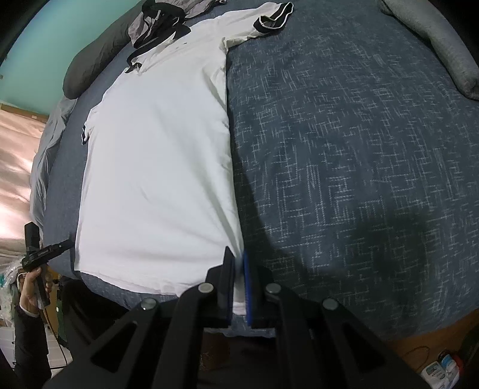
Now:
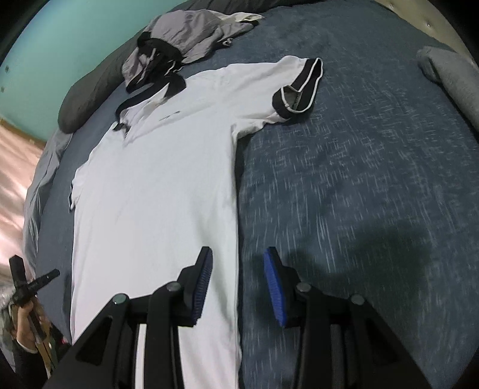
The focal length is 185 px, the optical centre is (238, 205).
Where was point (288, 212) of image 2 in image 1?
[262, 71]
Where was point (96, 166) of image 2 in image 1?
[110, 99]
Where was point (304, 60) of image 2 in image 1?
[279, 4]
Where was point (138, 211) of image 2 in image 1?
[153, 104]
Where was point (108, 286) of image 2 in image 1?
[117, 173]
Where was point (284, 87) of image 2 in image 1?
[262, 16]
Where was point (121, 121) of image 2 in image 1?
[134, 63]
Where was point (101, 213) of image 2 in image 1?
[116, 124]
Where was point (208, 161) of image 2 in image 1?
[208, 60]
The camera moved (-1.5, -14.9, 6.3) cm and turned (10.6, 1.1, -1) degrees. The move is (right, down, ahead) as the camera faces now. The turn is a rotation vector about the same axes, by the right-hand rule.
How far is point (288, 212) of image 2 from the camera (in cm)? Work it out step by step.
In image 1: (262, 71)
Lens distortion: too large to triangulate
Depth by eye ≈ 16.8 cm
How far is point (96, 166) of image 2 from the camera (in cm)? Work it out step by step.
In image 1: (110, 99)
Lens distortion: too large to triangulate
Depth by eye ≈ 36.9 cm
